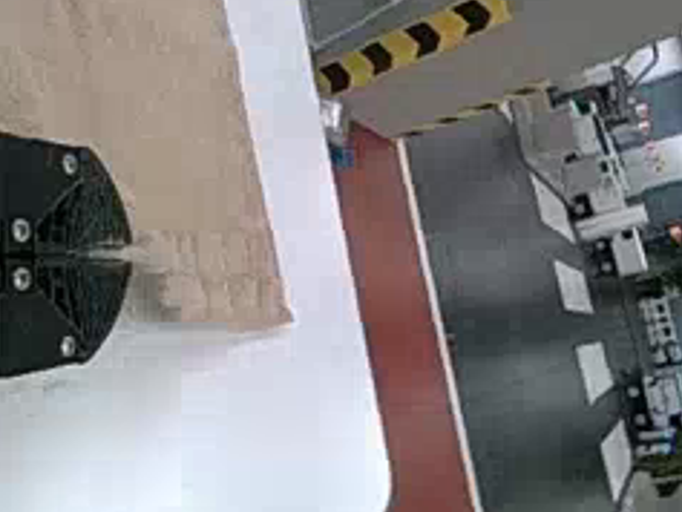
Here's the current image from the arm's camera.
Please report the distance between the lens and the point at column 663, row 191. Approximately 13.13 meters
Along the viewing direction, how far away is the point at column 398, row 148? Approximately 3.30 meters
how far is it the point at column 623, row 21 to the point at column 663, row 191 Approximately 12.23 meters
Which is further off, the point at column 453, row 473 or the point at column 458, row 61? The point at column 453, row 473
